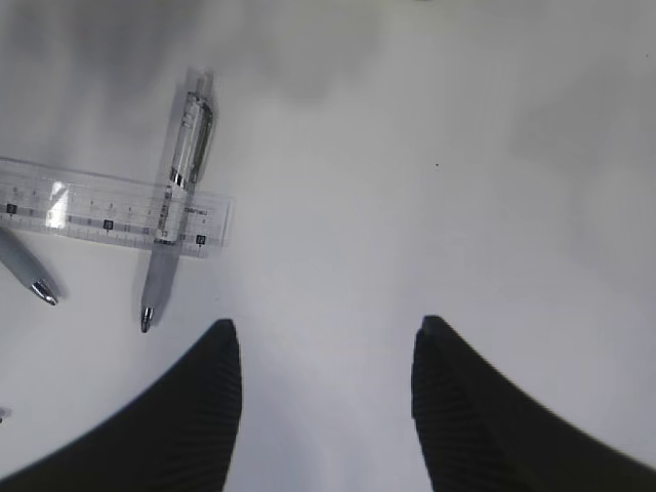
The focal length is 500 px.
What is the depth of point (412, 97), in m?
0.30
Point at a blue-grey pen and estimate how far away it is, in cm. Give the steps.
Pixel: (197, 123)
Opposite edges: (148, 330), (208, 74)
Size in pixels = √((208 - 148)² + (330 - 74)²) = 263 px
Real size ≈ 15.1 cm
Distance from the camera = focal length × real size / size in pixels = 500 × 15.1 / 263 = 28.7 cm
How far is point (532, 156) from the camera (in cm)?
31.2
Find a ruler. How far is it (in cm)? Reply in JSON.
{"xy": [94, 207], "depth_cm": 28.2}
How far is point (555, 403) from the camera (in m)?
0.33
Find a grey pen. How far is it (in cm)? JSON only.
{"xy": [16, 258], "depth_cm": 27.9}
